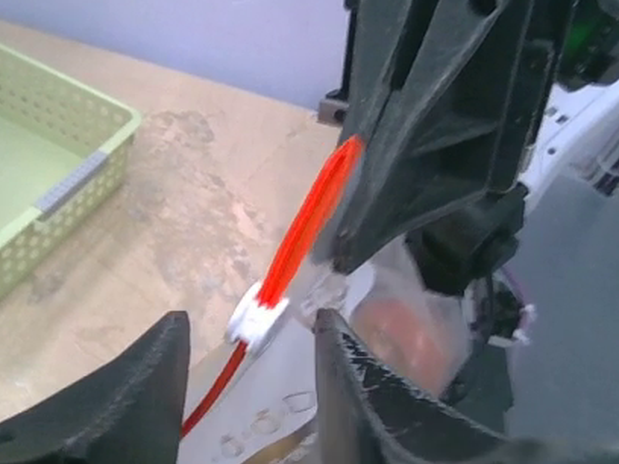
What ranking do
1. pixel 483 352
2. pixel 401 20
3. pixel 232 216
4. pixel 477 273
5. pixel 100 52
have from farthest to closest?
pixel 100 52 → pixel 232 216 → pixel 483 352 → pixel 477 273 → pixel 401 20

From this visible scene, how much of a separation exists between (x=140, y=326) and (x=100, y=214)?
4.97 inches

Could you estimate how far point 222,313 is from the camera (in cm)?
50.0

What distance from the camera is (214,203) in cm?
58.6

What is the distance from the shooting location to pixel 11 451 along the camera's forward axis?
65 millimetres

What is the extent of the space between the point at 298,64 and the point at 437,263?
13.98 inches

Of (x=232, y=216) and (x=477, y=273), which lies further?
(x=232, y=216)

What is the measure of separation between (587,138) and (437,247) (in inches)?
5.58

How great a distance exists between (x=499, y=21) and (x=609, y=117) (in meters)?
0.332

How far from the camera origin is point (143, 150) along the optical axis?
60.7 cm

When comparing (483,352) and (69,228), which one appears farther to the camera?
(483,352)

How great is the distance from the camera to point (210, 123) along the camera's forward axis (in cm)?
67.0

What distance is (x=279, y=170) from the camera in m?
0.646

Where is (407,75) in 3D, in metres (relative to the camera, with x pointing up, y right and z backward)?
(0.044, 0.027, -0.165)

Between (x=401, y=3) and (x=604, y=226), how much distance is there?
65.9 cm

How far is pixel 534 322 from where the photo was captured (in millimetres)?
587

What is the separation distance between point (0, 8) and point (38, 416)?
80.2cm

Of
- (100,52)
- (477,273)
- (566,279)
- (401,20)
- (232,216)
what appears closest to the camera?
(401,20)

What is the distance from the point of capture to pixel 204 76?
765mm

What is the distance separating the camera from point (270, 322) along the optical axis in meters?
0.135

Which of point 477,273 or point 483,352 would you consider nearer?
point 477,273

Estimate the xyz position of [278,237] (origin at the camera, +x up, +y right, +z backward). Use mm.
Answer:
(-5, -31, -580)

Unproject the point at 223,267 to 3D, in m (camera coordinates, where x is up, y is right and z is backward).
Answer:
(-0.032, -0.078, -0.534)
